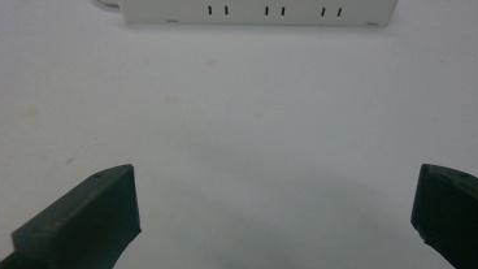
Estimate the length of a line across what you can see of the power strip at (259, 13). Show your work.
Real size ≈ 21.1 cm
Edges: (122, 13), (391, 13)
Size in the image = 391 - 122 = 269 px
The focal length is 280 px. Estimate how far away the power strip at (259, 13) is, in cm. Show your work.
Depth = focal length · real size / size in the image = 280 · 21.1 / 269 = 22.0 cm
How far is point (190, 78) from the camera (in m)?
0.20
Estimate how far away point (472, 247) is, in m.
0.07
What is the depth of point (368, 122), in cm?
17.9
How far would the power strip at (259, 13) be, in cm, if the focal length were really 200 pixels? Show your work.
Depth = focal length · real size / size in the image = 200 · 21.1 / 269 = 15.7 cm
